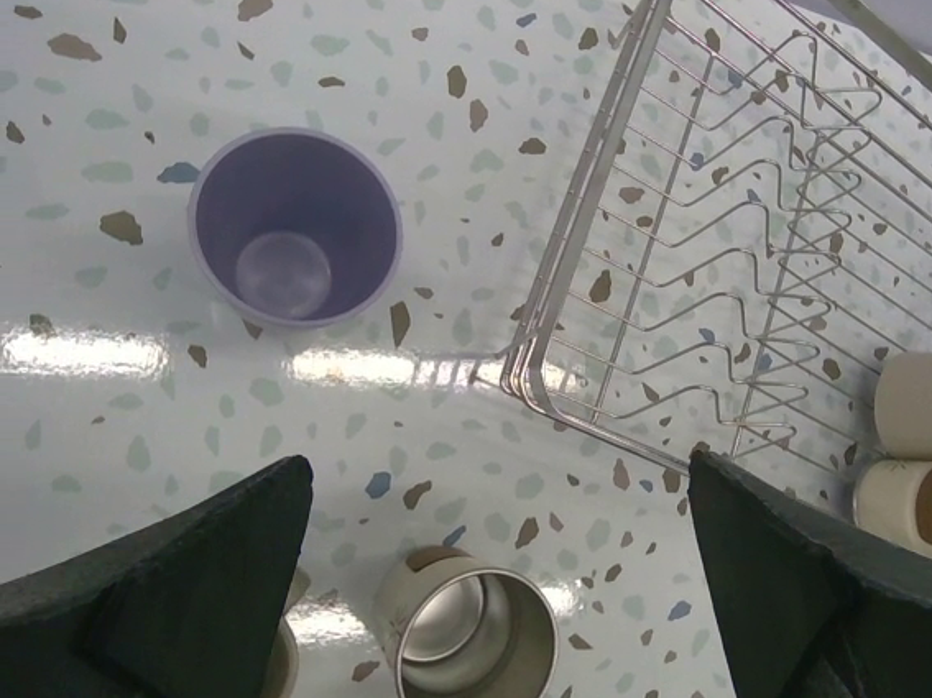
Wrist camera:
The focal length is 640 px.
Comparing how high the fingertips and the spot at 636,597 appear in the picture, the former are higher.
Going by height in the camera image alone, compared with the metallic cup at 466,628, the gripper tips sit higher.
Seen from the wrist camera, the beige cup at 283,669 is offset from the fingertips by 10.4 centimeters left.
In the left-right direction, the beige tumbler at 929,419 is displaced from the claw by 28.7 centimeters right.
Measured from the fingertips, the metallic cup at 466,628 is 25.5 centimeters away.
